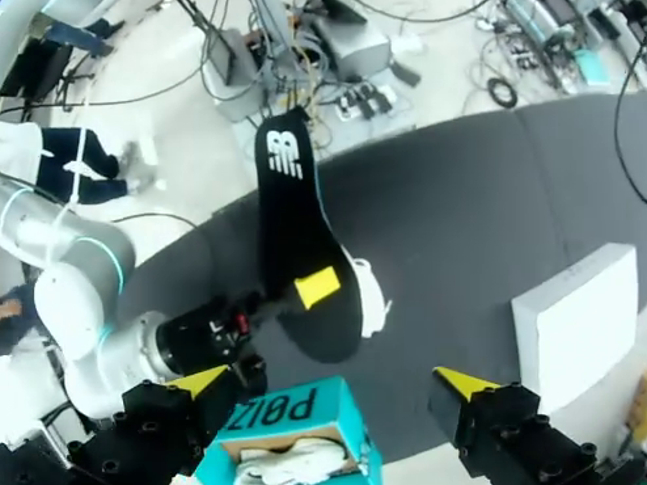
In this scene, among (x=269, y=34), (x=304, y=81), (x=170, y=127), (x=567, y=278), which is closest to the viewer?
(x=567, y=278)

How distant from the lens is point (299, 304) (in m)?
0.236

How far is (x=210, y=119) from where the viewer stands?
4.401 feet

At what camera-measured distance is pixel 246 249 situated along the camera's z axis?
53.9 cm

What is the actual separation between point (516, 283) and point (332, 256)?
459 mm

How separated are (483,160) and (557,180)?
0.208m

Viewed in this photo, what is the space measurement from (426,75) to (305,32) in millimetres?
646

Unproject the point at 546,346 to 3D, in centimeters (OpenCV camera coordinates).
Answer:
(43.4, 19.0, 37.8)

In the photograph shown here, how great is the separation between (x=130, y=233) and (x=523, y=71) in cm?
260.4

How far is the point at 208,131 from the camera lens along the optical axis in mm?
1344

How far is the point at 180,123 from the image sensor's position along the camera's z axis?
1369 mm

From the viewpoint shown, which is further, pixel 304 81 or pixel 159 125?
pixel 159 125

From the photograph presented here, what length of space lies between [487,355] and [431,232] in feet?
0.994

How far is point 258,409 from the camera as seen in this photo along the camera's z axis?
1.574 ft

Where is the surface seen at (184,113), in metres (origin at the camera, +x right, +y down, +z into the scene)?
(-0.823, -0.780, 1.364)

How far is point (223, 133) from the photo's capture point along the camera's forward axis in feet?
4.372

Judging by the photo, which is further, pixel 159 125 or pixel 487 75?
pixel 159 125

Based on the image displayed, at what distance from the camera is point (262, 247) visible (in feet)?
0.825

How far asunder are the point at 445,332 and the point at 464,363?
94mm

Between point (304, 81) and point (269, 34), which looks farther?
point (304, 81)

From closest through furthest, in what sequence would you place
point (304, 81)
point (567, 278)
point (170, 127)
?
point (567, 278) → point (304, 81) → point (170, 127)

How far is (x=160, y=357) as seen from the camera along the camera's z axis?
21.8 cm

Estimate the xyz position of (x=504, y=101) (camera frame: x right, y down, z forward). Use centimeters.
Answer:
(96.9, -80.2, 113.0)
